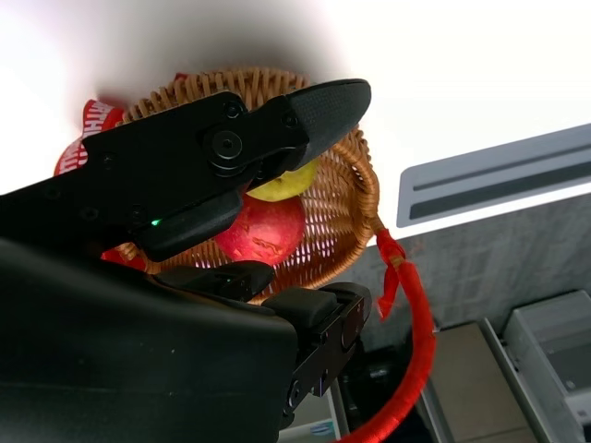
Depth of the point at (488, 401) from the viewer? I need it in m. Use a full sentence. The point at (488, 401) appears at a camera distance of 2.150 m.
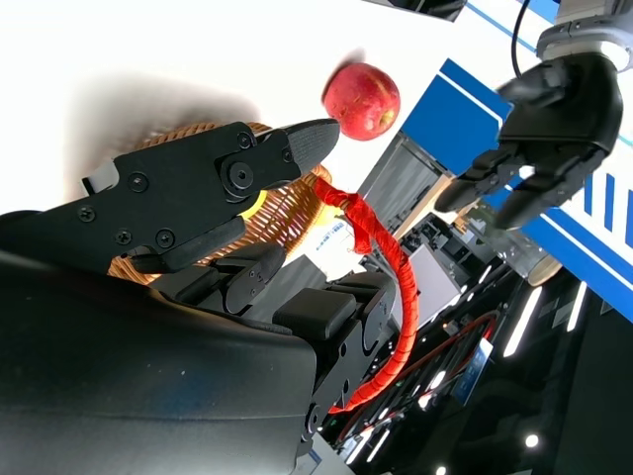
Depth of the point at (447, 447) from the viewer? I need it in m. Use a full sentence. The point at (447, 447) appears at a camera distance of 3.544 m.
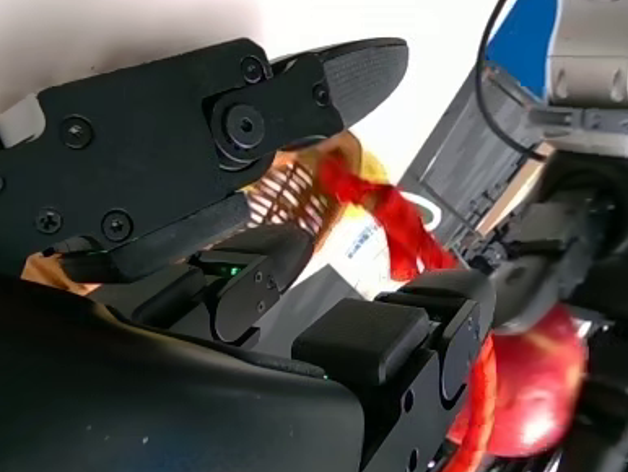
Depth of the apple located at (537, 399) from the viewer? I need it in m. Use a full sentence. The apple located at (537, 399) appears at a camera distance of 0.271 m.
